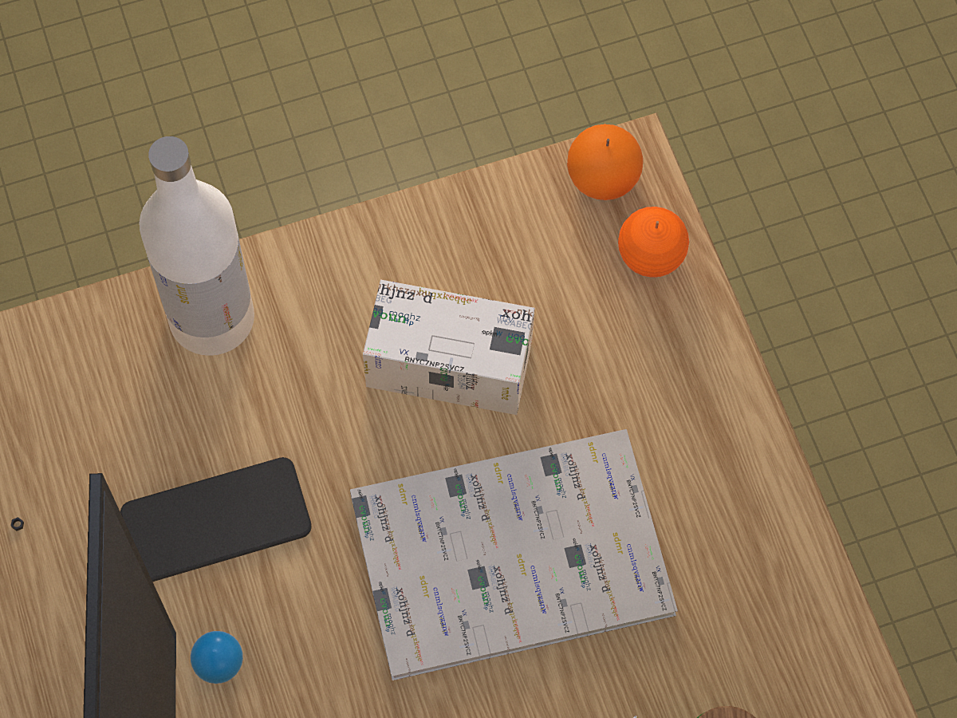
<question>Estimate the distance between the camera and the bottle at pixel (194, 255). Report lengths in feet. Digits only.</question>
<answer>5</answer>
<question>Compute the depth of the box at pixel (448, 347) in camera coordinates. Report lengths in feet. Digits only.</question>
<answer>6</answer>
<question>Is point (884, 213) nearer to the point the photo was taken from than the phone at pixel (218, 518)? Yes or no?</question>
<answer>no</answer>
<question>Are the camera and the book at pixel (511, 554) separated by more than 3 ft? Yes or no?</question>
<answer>yes</answer>
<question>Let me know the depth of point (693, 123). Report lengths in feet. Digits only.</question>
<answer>9</answer>
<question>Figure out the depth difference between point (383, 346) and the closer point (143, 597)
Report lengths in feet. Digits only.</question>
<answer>1</answer>
